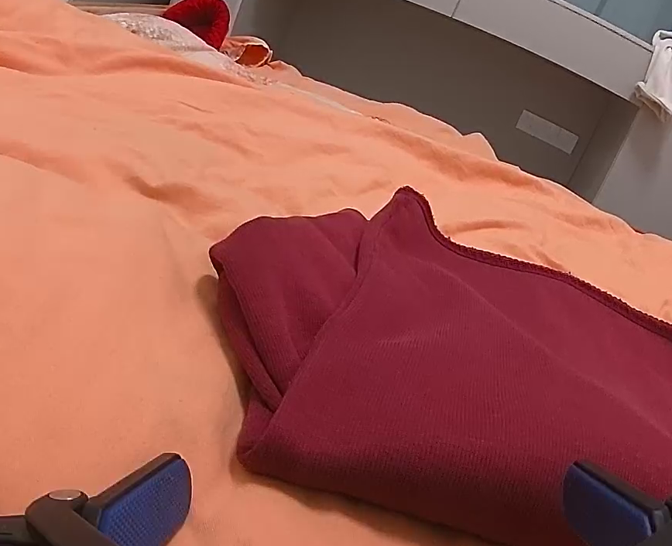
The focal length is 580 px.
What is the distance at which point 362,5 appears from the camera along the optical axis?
7.323 ft

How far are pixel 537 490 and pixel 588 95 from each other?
231.4 cm

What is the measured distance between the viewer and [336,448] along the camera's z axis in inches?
6.36

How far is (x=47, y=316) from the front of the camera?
0.553ft

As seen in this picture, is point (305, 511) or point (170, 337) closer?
point (305, 511)

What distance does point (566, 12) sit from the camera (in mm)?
1588

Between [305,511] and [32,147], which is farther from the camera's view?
[32,147]

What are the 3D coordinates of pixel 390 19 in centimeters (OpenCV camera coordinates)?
(20.6, -104.6, 222.6)

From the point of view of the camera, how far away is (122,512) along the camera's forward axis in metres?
0.102

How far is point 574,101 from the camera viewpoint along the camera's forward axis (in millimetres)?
2142

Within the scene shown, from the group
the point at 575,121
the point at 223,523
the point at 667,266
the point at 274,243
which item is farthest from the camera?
the point at 575,121

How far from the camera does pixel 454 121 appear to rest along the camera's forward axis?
230.8 centimetres

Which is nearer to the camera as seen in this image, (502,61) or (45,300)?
(45,300)

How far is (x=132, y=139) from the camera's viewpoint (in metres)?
0.379

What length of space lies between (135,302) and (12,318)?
0.047 meters

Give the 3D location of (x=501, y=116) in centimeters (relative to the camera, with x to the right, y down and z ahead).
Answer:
(66.0, -64.9, 224.7)

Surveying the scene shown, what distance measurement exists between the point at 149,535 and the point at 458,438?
3.93 inches

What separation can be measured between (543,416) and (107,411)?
0.456 feet

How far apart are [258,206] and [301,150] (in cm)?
18.0

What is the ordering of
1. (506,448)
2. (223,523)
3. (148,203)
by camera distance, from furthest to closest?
(148,203) > (506,448) > (223,523)

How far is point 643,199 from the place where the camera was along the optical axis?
5.538ft

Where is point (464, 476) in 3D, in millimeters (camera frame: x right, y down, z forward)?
(38, 60, 162)

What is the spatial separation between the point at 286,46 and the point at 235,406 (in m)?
2.428
